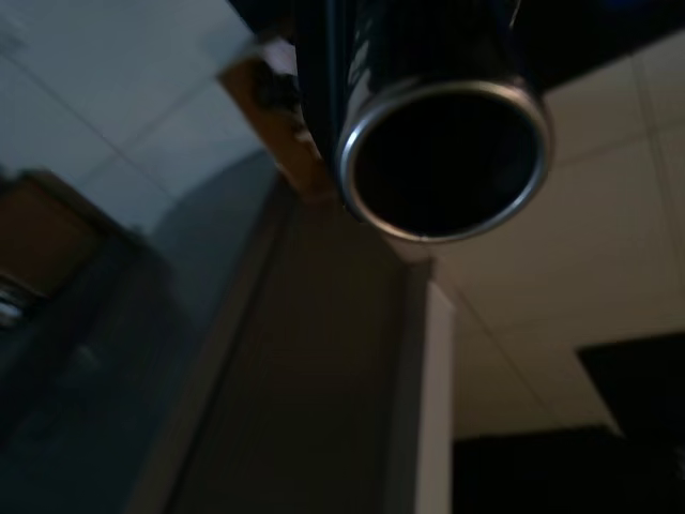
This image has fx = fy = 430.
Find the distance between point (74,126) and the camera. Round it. 105 cm
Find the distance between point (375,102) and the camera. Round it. 7 cm
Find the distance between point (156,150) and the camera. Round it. 107 cm
